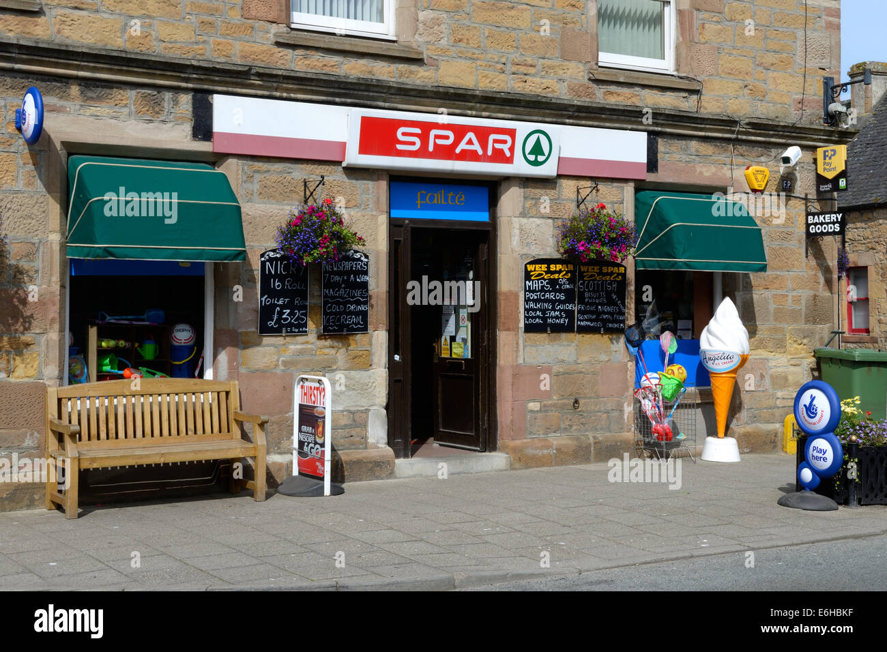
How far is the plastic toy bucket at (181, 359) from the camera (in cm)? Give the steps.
Edge pixels: (183, 345), (183, 378)
Physical size ~ 33.5 cm
Size in the image = 378 - 345 = 33 px
Focal length ~ 1010 px
Depth = focal length * physical size / size in the image = 1010 * 33.5 / 33 = 1025.3 cm
